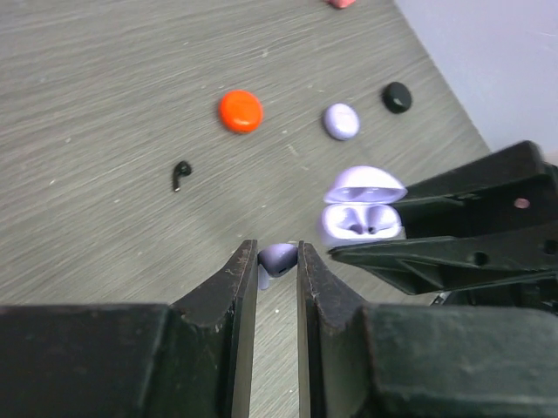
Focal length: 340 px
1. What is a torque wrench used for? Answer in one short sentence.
It tightens a bolt or nut to a set torque.
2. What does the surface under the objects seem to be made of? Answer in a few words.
Wood or wood-look material
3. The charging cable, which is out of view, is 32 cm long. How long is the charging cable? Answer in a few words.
32 cm
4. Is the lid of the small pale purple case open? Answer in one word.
Yes
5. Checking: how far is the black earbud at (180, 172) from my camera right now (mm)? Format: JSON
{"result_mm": 340}
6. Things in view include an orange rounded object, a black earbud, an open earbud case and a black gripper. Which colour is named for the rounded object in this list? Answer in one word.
Orange
